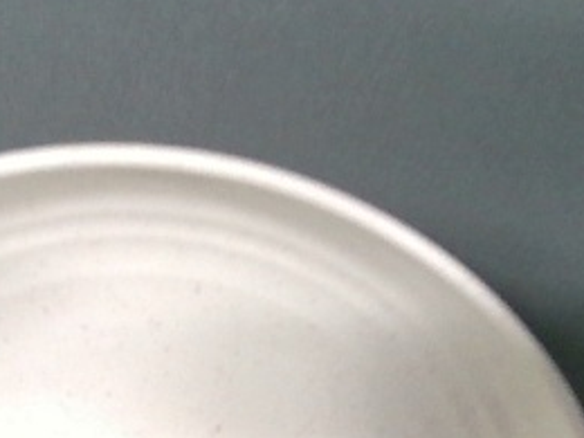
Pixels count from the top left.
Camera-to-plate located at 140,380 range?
approx. 7.1 in
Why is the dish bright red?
It isn't red; it's off-white.
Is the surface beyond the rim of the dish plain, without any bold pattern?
Yes, it's plain.
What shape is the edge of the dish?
The edge of the dish is a smooth, rounded curve.
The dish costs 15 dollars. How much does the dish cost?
15 dollars
